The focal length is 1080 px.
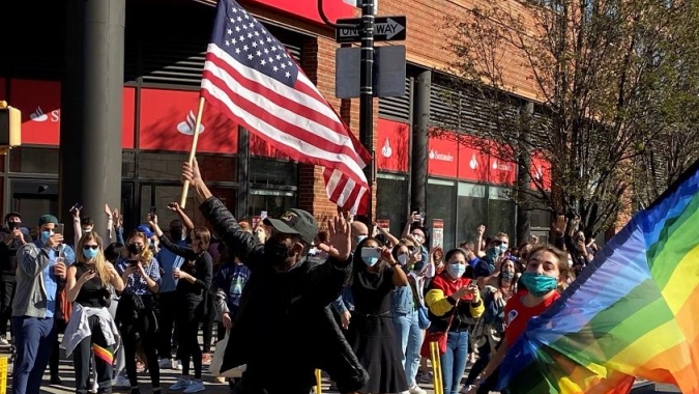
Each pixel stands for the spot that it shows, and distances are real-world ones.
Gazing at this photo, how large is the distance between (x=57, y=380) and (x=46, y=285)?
260 cm

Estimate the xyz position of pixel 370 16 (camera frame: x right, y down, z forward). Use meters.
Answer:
(0.24, -2.13, 12.71)

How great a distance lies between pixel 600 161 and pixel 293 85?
36.3 feet

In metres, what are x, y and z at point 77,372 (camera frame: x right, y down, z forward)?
(-2.57, 1.66, 10.15)

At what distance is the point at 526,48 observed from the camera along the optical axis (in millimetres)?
18453

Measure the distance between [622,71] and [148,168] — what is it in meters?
8.07

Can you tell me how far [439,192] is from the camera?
79.3 ft

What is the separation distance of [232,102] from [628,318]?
3714 millimetres

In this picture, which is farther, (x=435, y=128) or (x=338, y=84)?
(x=435, y=128)

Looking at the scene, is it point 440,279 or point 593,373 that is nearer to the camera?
point 593,373

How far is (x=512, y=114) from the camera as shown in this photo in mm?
19354

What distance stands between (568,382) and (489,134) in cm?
1434

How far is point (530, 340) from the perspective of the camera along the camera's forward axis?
18.0 feet

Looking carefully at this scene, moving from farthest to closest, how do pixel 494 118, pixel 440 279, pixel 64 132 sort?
1. pixel 494 118
2. pixel 64 132
3. pixel 440 279

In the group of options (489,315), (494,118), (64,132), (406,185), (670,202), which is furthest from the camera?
(406,185)

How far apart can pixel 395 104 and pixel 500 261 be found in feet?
34.3

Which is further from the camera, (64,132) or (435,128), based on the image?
(435,128)

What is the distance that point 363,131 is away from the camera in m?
12.6

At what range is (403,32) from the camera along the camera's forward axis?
1286cm

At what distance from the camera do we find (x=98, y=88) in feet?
52.2

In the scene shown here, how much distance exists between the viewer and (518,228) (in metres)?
28.4

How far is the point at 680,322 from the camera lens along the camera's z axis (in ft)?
16.0

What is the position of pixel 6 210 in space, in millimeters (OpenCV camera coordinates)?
(-5575, 227, 17523)
